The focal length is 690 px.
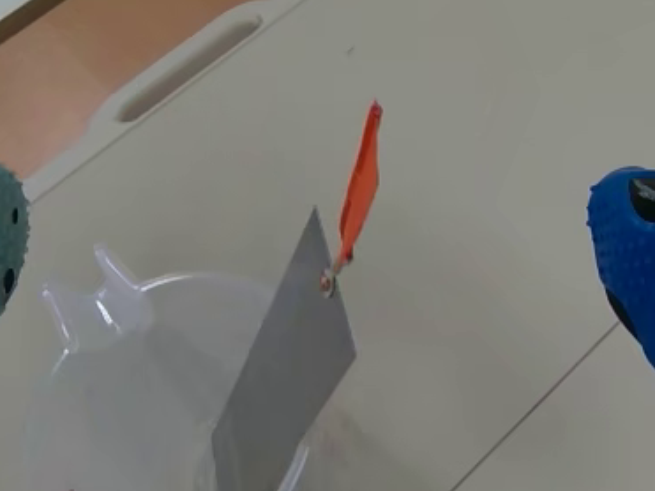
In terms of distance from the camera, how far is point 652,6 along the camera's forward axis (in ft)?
1.134

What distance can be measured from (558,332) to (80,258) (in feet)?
0.772

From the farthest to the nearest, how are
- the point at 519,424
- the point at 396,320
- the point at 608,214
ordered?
the point at 396,320 > the point at 519,424 > the point at 608,214

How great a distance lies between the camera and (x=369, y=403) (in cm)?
29.3

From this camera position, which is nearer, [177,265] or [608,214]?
[608,214]

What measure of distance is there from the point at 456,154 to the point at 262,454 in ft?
0.574

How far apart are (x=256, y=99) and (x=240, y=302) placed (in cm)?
16.5

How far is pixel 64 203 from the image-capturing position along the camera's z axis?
0.378 meters

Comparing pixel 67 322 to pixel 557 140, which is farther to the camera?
pixel 557 140

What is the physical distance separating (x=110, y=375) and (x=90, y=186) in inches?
6.27

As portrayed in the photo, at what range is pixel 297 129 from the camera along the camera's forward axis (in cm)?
36.7

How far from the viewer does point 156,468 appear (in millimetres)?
283

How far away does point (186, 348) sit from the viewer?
270 millimetres

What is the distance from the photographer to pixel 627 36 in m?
0.341

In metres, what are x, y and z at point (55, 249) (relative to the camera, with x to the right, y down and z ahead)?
(-0.140, 0.002, 0.366)

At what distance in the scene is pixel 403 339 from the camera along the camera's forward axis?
0.990ft

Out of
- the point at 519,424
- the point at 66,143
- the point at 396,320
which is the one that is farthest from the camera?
the point at 66,143

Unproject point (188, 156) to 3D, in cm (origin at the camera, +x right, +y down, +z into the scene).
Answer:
(-7.5, -4.8, 37.5)

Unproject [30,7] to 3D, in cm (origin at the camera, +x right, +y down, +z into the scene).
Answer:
(-35.6, -28.5, 82.3)

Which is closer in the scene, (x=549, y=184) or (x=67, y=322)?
(x=67, y=322)

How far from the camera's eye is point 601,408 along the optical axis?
0.269 m

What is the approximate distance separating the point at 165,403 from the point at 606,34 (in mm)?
278

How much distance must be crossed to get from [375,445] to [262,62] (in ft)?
0.726
